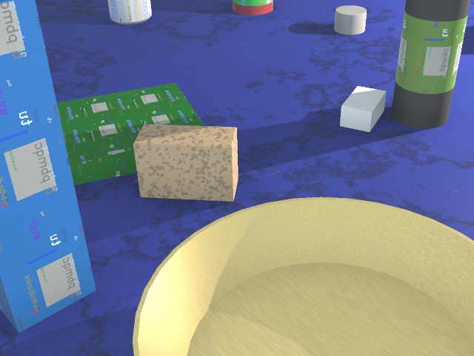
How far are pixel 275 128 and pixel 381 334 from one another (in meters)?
0.295

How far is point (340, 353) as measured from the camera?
0.376 m

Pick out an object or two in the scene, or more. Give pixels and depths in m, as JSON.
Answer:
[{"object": "box", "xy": [187, 162], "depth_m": 0.505}]

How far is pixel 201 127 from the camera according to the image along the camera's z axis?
0.523 meters

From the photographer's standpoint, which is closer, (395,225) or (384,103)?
(395,225)

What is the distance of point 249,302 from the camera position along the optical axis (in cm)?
41.5

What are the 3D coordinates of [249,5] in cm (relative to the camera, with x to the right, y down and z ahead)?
(2.1, -27.3, 94.3)

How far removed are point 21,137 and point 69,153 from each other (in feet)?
0.692

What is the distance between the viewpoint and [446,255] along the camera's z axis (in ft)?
1.349

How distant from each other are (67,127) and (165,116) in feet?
0.322

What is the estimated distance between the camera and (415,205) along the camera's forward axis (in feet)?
1.679

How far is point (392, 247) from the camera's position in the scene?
434 mm

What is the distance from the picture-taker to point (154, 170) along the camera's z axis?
1.686 feet

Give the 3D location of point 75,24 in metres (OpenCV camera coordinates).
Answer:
(-0.255, -0.242, 0.937)

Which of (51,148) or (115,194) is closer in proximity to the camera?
(51,148)

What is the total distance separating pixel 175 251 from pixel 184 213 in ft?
0.369

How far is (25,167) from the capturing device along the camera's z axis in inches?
13.93

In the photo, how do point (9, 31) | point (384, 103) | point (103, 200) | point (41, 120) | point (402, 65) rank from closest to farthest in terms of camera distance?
point (9, 31) < point (41, 120) < point (103, 200) < point (402, 65) < point (384, 103)
